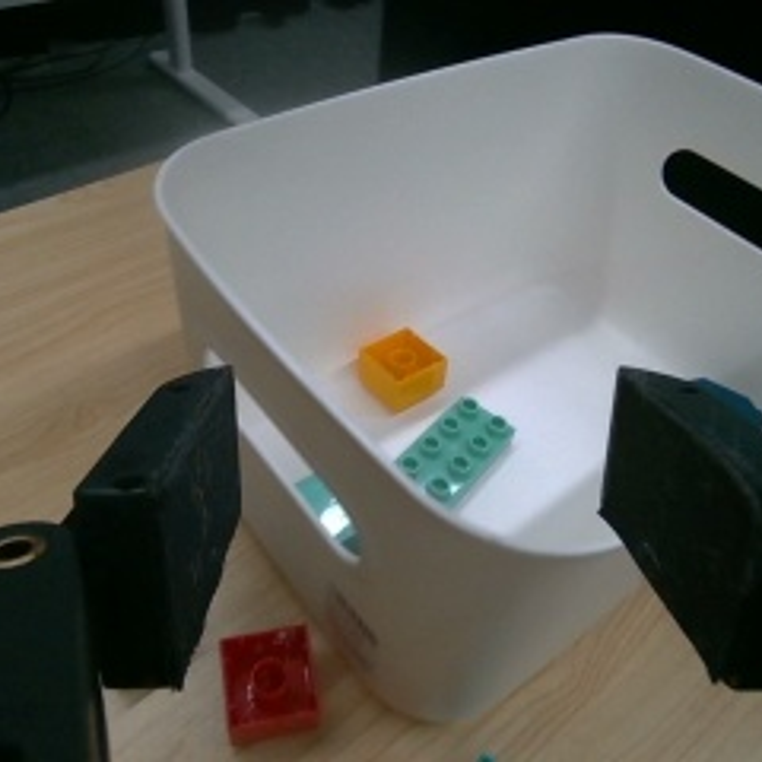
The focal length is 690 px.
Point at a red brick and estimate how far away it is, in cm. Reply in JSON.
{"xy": [271, 684], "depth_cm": 24.1}
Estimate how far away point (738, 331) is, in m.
0.34
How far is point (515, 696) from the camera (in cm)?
26.2
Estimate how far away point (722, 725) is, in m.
0.26
